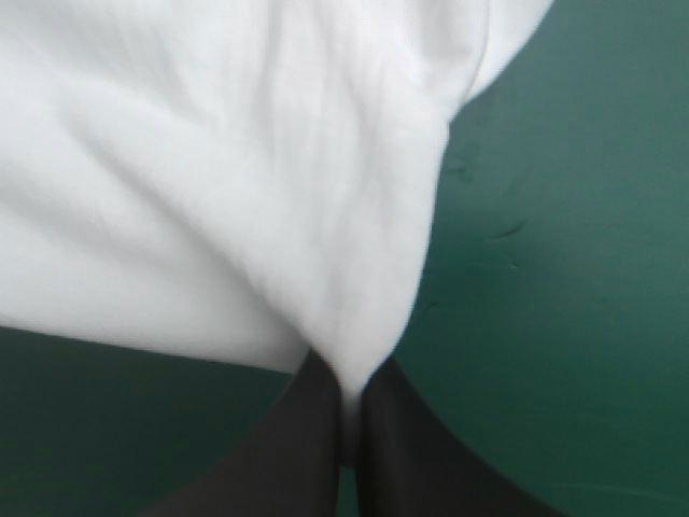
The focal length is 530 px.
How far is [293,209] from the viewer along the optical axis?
14.2cm

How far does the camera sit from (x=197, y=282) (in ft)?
0.50

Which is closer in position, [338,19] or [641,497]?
[338,19]

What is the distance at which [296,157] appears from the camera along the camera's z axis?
13.9 cm

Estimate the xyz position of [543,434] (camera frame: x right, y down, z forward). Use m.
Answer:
(0.062, 0.062, 0.165)

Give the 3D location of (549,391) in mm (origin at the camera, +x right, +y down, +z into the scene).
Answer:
(62, 48, 162)

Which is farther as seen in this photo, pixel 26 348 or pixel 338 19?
pixel 26 348

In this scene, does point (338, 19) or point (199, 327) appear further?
point (199, 327)

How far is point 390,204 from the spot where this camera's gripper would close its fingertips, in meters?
0.04

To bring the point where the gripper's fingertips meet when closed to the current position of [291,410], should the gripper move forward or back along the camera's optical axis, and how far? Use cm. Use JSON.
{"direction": "back", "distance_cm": 3.6}

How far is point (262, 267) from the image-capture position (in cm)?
14.3

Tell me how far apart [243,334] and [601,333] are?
4.09 inches

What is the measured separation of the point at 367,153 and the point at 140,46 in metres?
0.06

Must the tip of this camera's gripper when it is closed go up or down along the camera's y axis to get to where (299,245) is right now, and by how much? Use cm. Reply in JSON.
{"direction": "up", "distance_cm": 2.9}

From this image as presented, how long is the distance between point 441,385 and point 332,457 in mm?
88

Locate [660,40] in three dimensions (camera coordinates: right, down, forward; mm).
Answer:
(79, -48, 134)

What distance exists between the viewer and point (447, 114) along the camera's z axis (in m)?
0.13

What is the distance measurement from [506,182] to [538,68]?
3.0cm

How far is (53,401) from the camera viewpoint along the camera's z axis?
17.4cm

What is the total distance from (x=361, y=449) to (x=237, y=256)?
0.07 meters

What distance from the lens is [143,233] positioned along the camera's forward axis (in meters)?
0.15

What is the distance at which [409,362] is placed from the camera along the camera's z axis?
0.534ft

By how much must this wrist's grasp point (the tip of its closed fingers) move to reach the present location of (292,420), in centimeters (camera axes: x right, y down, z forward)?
(-0.9, -0.3, -3.9)

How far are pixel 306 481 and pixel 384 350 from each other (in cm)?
4.6

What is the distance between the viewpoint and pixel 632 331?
15.5 centimetres
